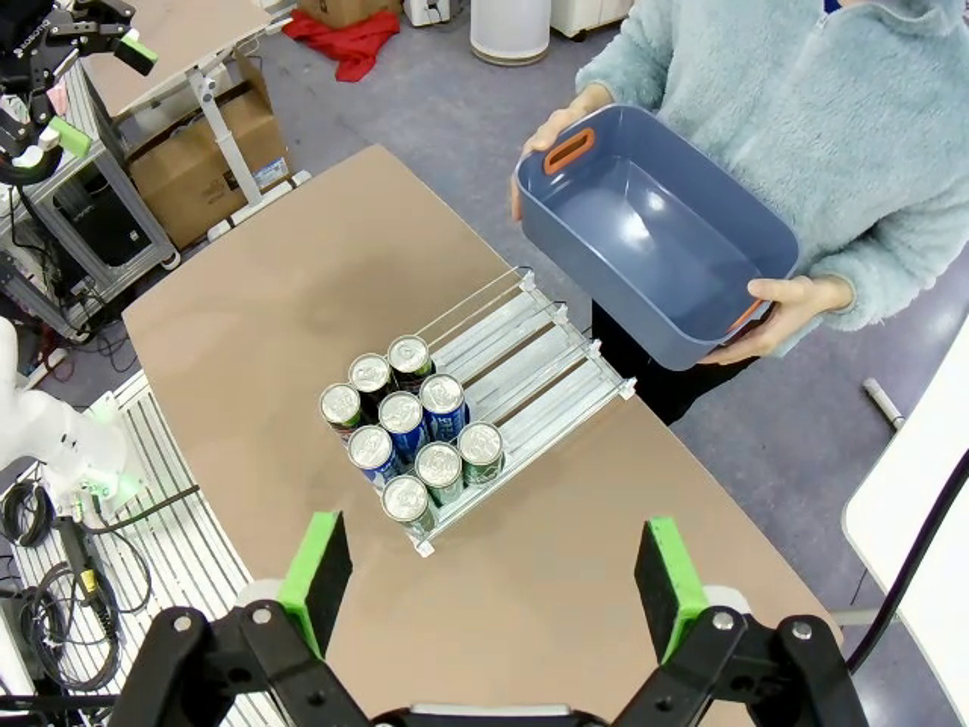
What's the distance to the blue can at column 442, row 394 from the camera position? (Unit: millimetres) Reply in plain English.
The z-distance from the camera to the blue can at column 442, row 394 is 630 mm.
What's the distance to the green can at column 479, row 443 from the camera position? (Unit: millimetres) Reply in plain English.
The z-distance from the camera to the green can at column 479, row 443 is 606 mm.
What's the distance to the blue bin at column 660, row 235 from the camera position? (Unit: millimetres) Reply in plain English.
The z-distance from the camera to the blue bin at column 660, row 235 is 624 mm.
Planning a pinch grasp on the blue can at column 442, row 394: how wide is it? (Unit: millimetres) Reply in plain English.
The estimated width of the blue can at column 442, row 394 is 46 mm.
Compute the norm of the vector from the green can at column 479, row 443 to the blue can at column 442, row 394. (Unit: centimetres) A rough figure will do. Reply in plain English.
The green can at column 479, row 443 and the blue can at column 442, row 394 sit about 7 cm from each other.
